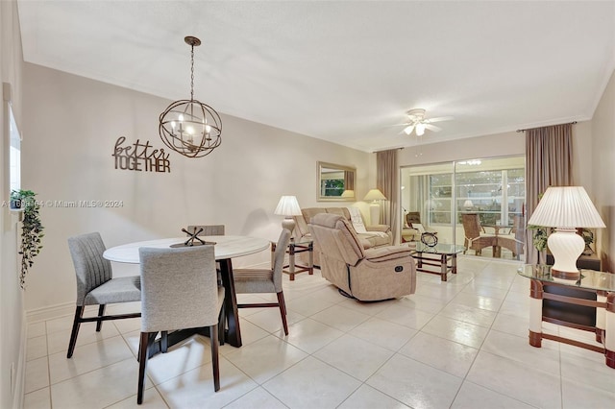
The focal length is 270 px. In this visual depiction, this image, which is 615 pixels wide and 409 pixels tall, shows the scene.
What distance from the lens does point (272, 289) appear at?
2363mm

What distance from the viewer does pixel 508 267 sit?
479 cm

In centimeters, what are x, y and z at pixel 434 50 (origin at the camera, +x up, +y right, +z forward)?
(139, 115, 246)

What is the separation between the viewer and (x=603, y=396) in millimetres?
1647

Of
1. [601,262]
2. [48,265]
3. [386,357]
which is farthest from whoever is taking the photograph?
[601,262]

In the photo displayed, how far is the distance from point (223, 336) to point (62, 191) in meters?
2.19

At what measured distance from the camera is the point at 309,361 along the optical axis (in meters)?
2.00

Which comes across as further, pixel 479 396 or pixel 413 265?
pixel 413 265

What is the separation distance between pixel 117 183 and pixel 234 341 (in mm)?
2217

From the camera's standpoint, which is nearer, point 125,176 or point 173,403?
point 173,403

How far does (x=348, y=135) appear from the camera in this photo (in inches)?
223

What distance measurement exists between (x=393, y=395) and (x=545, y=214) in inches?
71.2

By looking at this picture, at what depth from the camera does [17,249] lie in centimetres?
190

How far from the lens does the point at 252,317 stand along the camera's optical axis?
9.07ft

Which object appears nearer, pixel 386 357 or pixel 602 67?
pixel 386 357

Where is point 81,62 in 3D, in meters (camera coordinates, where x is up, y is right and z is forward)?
(1.40, -2.23, 2.70)

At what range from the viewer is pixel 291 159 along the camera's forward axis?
510 centimetres

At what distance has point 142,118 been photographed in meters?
3.26

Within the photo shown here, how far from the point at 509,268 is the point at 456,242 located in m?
1.21

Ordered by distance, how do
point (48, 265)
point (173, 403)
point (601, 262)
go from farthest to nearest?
point (601, 262) > point (48, 265) > point (173, 403)

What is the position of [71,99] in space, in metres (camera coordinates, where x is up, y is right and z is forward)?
(1.07, -2.41, 2.79)

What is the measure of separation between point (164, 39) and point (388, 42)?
6.28 ft

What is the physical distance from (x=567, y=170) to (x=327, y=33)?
15.2 ft
